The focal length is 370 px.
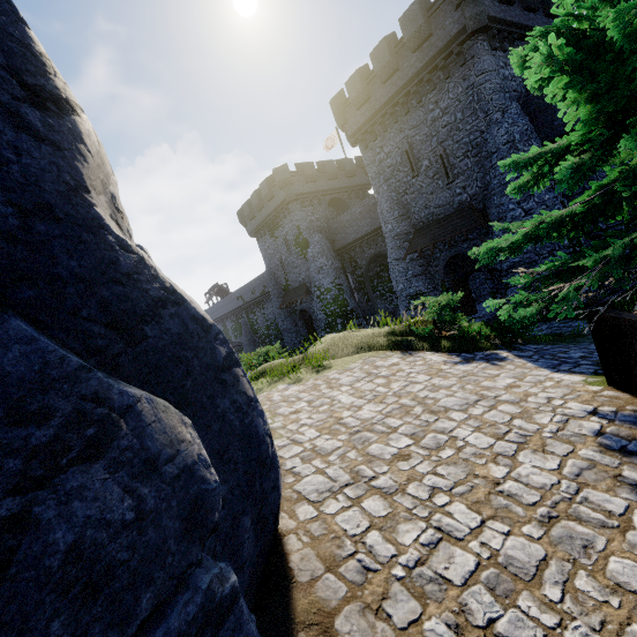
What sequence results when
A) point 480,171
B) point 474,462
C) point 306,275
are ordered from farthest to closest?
point 306,275, point 480,171, point 474,462

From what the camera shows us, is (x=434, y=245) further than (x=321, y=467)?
Yes

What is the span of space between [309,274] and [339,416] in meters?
29.9

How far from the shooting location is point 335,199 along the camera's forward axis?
37.9 metres

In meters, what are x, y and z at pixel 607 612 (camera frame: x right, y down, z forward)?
(2.10, 2.13, 2.60)

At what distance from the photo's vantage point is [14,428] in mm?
1252

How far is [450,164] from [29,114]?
888 inches

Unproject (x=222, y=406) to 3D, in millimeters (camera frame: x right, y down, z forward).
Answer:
(-683, 628, 2642)

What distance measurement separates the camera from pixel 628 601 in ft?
8.64

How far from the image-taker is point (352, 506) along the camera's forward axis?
4082mm

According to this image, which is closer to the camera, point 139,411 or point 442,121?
point 139,411

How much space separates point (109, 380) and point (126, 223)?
1439 mm

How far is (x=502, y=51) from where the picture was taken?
18.8 m

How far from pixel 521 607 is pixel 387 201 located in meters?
24.8

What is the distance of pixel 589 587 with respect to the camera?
2783 millimetres

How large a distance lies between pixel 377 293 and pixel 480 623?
33229 millimetres

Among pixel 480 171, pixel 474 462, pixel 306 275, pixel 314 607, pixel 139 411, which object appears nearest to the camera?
pixel 139 411

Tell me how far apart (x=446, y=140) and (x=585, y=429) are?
20.2m

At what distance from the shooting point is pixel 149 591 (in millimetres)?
1431

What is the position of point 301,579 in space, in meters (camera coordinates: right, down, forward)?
(-0.14, 2.29, 3.22)

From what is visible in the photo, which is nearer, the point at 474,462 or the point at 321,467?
the point at 474,462

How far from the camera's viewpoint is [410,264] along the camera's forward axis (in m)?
24.8

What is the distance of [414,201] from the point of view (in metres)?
23.7
